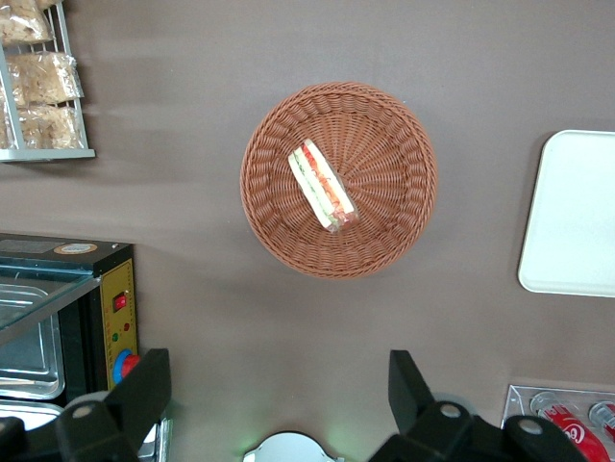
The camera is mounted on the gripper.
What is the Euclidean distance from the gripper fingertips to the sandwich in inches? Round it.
The sandwich is located 15 inches from the end effector's fingertips.
